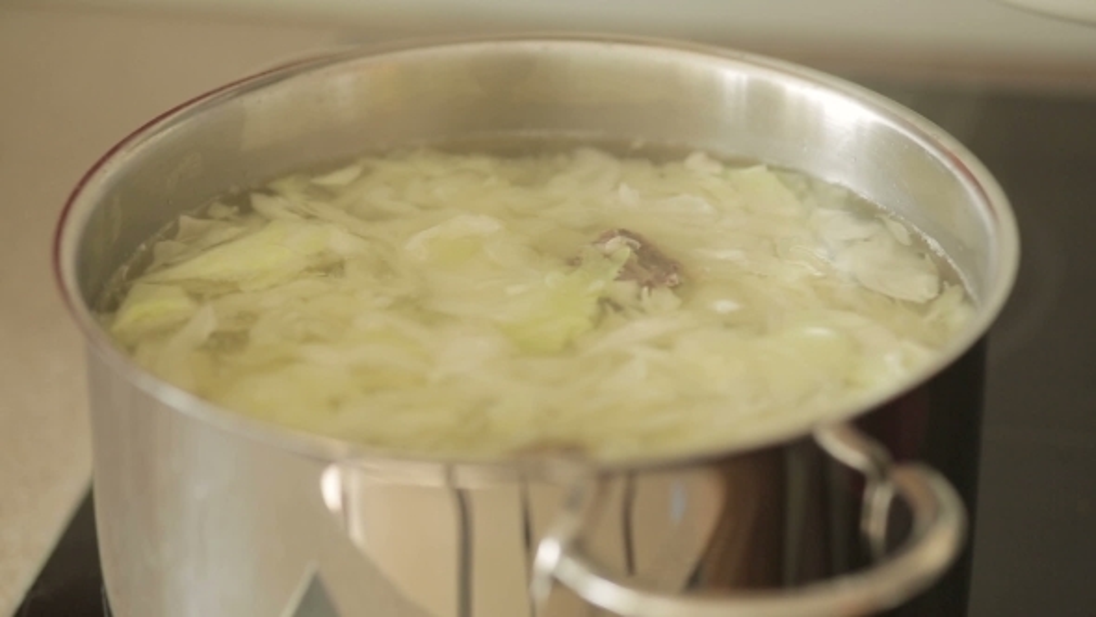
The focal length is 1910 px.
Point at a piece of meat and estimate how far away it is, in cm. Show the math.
Location: (641, 259)
Endpoints: (600, 235), (680, 283)
Size in pixels = sqrt((680 - 600)^2 + (283 - 235)^2) = 93 px
True size ≈ 2.8 cm
Distance = focal length * true size / size in pixels = 1910 * 2.8 / 93 = 57.5 cm
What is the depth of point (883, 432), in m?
0.422
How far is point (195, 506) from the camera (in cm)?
44.1
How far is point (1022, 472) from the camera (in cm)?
59.6
